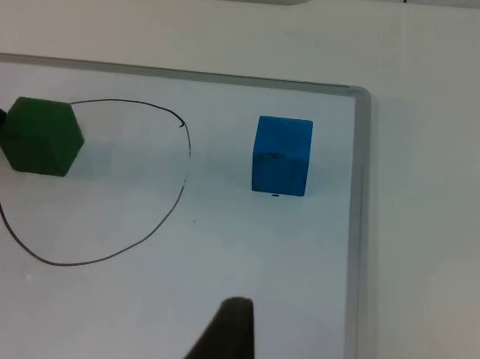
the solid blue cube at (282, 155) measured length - 71 mm.
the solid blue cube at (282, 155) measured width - 48 mm.
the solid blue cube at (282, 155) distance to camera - 445 mm.
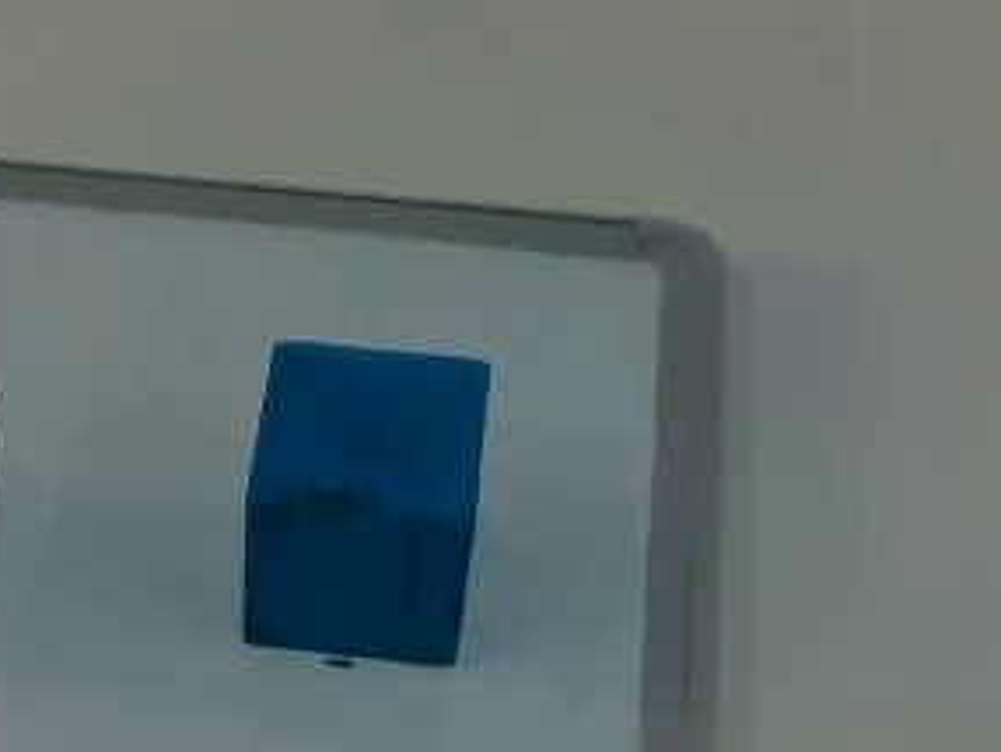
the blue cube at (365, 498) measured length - 71 mm.
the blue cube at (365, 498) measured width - 48 mm.
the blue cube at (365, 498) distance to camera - 445 mm.
